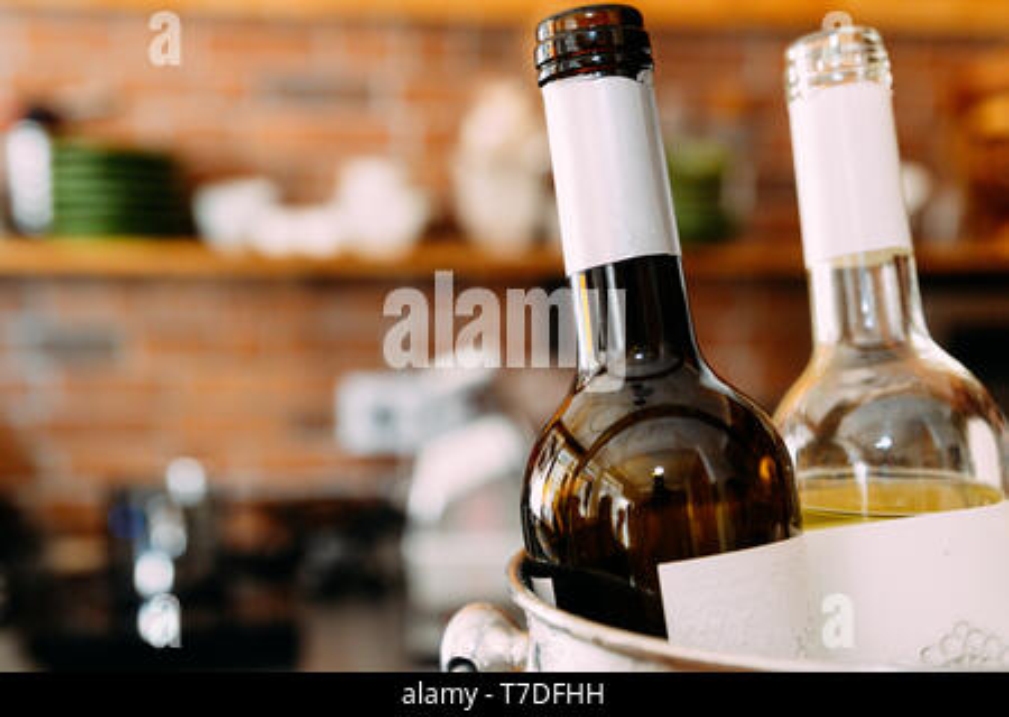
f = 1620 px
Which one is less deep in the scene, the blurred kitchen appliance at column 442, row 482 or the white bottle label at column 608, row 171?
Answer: That's the white bottle label.
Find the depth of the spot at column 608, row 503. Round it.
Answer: That's 45 centimeters.
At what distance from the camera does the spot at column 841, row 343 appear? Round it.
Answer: Roughly 51 centimeters.
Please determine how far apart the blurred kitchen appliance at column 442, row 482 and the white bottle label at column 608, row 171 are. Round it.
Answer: ~132 centimeters
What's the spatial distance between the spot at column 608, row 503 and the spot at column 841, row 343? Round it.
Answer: Approximately 11 centimeters.
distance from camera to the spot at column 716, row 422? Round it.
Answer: About 45 centimeters from the camera.
